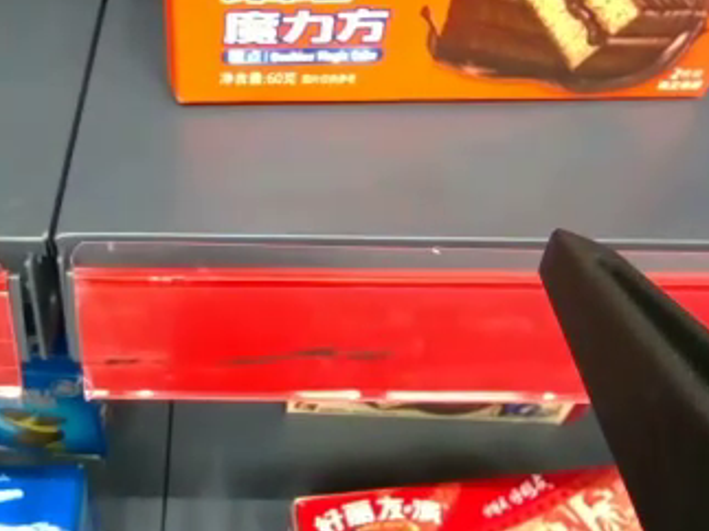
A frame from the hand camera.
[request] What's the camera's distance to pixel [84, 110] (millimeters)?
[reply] 225 millimeters
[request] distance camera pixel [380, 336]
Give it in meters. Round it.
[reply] 0.21 meters
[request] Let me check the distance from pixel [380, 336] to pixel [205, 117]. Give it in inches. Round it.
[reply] 4 inches
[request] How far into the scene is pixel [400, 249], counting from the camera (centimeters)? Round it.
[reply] 20 centimeters
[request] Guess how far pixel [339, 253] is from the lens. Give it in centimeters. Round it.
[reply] 20 centimeters
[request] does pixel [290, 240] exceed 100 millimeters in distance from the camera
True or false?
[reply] True
